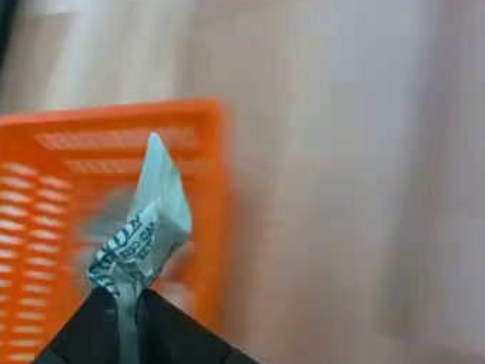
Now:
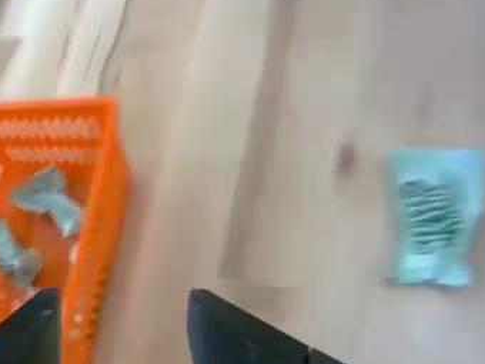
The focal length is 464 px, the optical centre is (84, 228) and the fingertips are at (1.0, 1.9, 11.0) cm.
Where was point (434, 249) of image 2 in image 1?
out of view
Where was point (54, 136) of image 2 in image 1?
[135, 146]
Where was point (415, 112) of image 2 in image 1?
out of view
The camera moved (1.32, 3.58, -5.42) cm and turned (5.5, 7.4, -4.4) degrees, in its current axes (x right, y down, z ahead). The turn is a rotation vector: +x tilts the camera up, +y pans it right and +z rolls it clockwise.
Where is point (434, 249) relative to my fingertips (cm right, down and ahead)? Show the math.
Match in image 1: out of view, so can't triangulate
Depth ≈ 18.6 cm
Right of the camera ≈ 14.2 cm
Down from the camera ≈ 0.8 cm
From the fingertips = (right, down, depth) - fingertips = (14.2, 0.8, 18.6) - (1.0, 1.9, 11.0) = (13.2, -1.1, 7.6) cm
Between the fingers? no
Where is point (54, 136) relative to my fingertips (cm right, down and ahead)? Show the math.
Match in image 1: (135, 146)
Lens distortion: small
With the camera's turn undone = (135, 146) rotated by (-5.5, -7.4, 4.4) degrees = (79, 193)
Disparity in y = 193 - 136 = 57 px
Pixels from centre = 193 - 228 = -35 px
Depth = (focal length × move down - pixels from centre × move ahead) / disparity = (464 × 3.58 - (-35) × (-5.42)) / 57 = (1661.12 - 189.7) / 57 = 1471.42 / 57 = 25.8 cm
Right of the camera = (x - centre x) × depth / focal length = (54 - 84) × 25.8 / 464 = -1.7 cm
Down from the camera = (y - centre y) × depth / focal length = (136 - 228) × 25.8 / 464 = -5.1 cm
From the fingertips = (right, down, depth) - fingertips = (-1.7, -5.1, 25.8) - (1.0, 1.9, 11.0) = (-2.7, -7.0, 14.8) cm
Between the fingers? no
